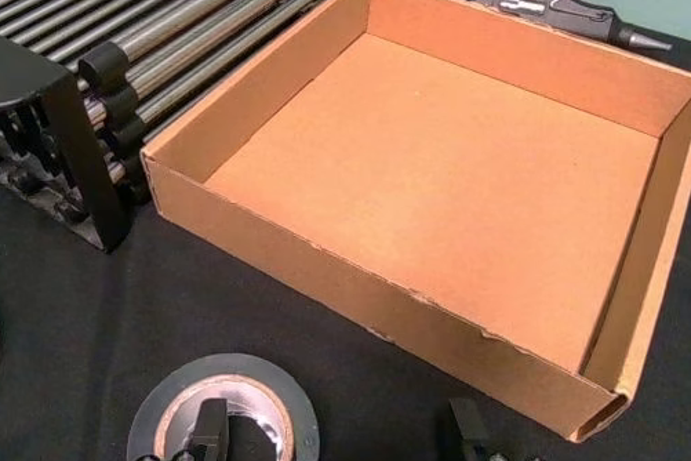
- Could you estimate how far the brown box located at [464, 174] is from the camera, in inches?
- Estimated at 11.1 in.
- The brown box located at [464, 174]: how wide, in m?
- That'd be about 0.202 m.
